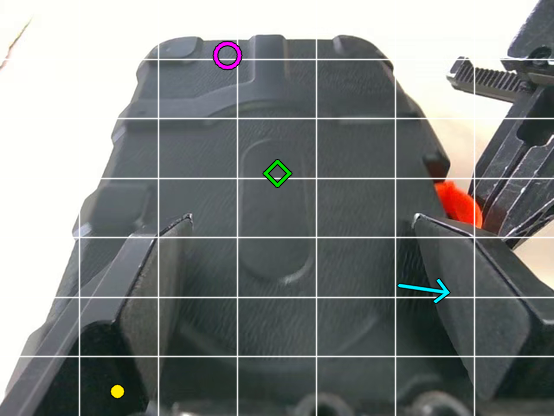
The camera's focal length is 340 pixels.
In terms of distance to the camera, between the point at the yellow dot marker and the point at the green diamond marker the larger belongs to the point at the green diamond marker.
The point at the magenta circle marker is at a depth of 15.9 cm.
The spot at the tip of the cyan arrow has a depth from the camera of 8.2 cm.
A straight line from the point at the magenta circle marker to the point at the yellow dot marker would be 14.4 cm long.
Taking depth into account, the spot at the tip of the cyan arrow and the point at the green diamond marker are 6.2 cm apart.
